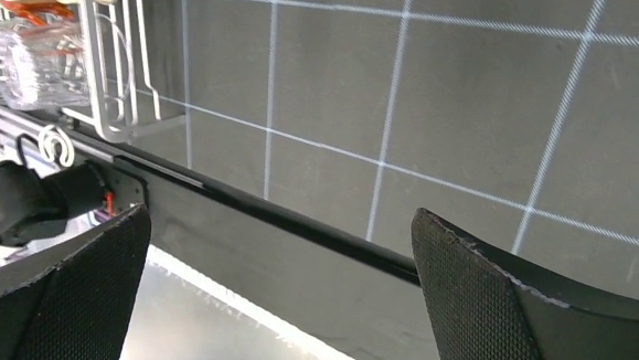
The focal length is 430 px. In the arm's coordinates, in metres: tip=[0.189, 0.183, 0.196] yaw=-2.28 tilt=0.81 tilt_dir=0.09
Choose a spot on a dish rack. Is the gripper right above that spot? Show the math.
Dish rack: at (105, 117)
Where the gripper would land: (449, 116)
Gap right in the image ≈ -0.260 m
Gap up in the image ≈ -0.021 m
Image right, in the arm's axes = (cos(yaw), sin(yaw)) = (cos(-2.28), sin(-2.28)) = (-0.651, -0.759)
Image up, in the arm's axes = (-sin(yaw), cos(yaw)) = (0.759, -0.651)
Move = gap right × image right + gap up × image up = -0.260 × (-0.651, -0.759) + (-0.021) × (0.759, -0.651) = (0.153, 0.211) m
Goal = tip + move = (0.189, 0.183) + (0.153, 0.211) = (0.342, 0.394) m
Distance to move = √(0.153² + 0.211²) = 0.261 m
Lined up (within 0.02 m)? 0.261 ≥ 0.02, so no
